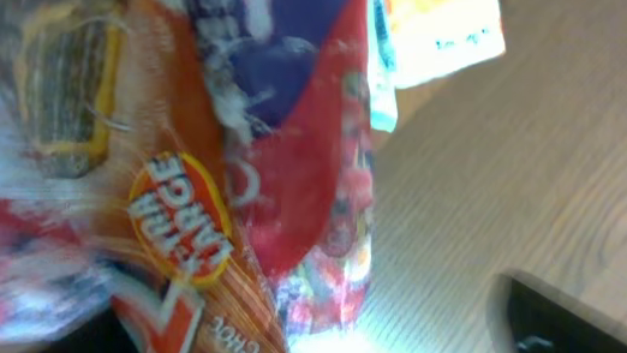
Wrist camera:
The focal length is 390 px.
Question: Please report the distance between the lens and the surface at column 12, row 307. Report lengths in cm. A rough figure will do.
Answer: 10

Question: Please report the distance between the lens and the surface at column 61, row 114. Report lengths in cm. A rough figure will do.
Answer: 8

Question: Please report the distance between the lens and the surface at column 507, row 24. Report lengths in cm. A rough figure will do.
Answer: 21

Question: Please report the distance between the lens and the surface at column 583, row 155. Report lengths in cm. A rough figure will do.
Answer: 24

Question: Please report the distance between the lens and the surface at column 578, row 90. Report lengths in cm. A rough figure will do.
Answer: 23

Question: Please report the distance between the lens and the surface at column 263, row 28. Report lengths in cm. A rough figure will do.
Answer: 8

